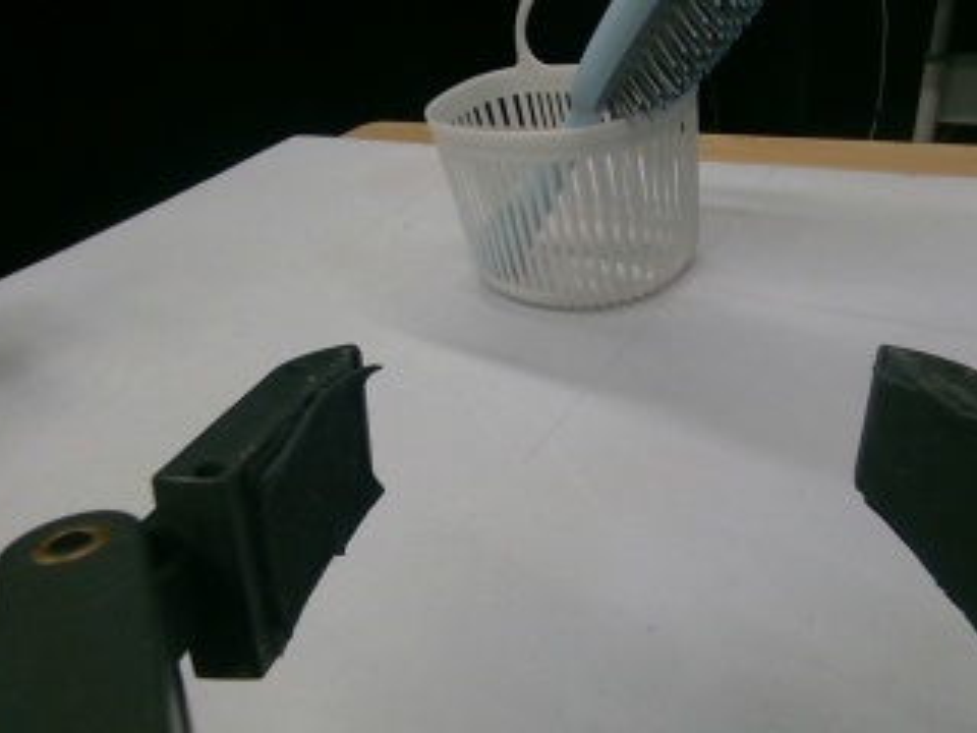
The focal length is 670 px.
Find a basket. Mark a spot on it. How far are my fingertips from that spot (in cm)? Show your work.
Where the fingertips would meet: at (612, 404), depth ≈ 11.2 cm
Basket: at (578, 196), depth ≈ 28.8 cm
Ahead = object depth − fingertip depth = 28.8 − 11.2 = 17.6 cm
Right of the fingertips ≈ -0.1 cm
Down from the fingertips ≈ -8.0 cm
Straight-line distance = √(ahead² + right² + down²) = √(17.6² + (-0.1)² + (-8.0)²) = 19.3 cm
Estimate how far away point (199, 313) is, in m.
0.408
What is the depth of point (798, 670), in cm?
17.7
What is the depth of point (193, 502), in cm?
6.5
